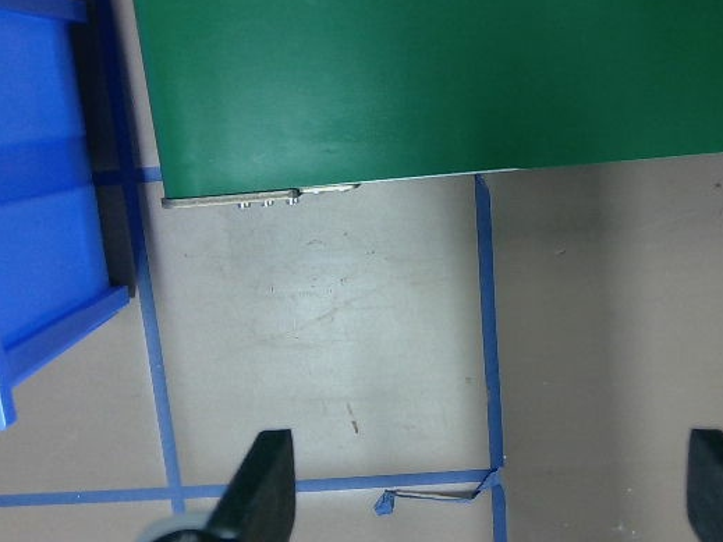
distance from fingertips to the blue bin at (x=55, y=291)?

331 millimetres

